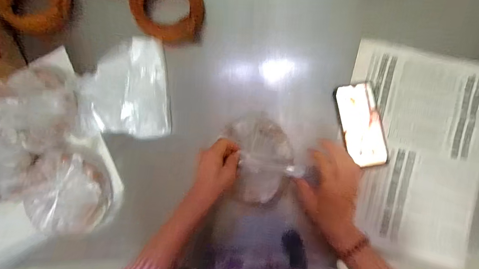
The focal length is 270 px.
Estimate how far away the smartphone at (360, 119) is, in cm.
51.9
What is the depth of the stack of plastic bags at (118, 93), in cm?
55.8
